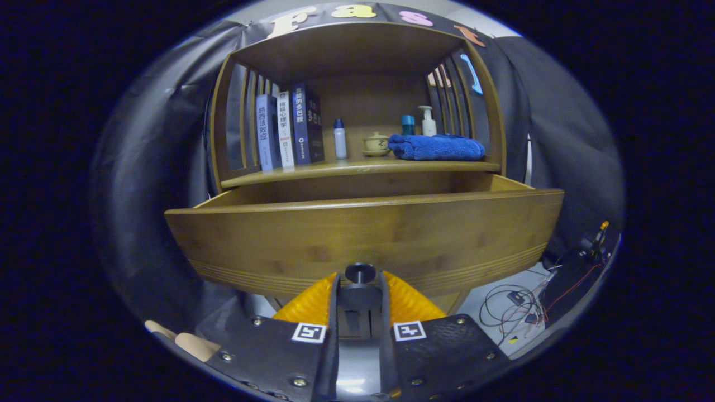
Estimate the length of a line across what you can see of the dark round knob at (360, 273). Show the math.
Real size ≈ 2.8 cm
Opposite edges: (344, 273), (376, 273)
Size in pixels = 376 - 344 = 32 px
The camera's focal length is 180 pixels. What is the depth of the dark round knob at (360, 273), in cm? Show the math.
Depth = focal length · real size / size in pixels = 180 · 2.8 / 32 = 15.7 cm
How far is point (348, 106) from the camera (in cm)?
56.2
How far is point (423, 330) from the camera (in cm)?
6.2
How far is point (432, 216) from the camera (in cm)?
14.6
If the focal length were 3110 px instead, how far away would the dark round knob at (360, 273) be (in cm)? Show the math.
Depth = focal length · real size / size in pixels = 3110 · 2.8 / 32 = 272.1 cm
